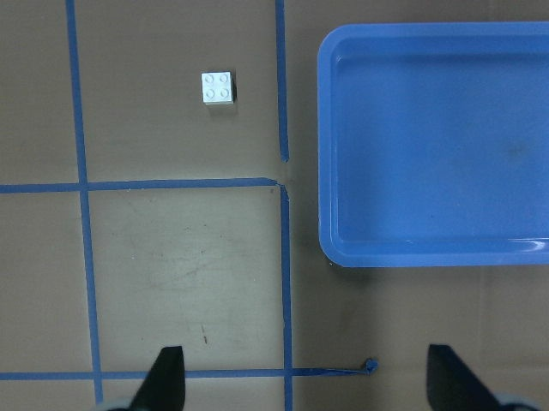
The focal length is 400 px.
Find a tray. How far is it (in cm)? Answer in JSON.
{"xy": [433, 109], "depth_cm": 46.3}
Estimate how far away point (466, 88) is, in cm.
46.0
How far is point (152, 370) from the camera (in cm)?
12.6
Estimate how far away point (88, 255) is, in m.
0.49
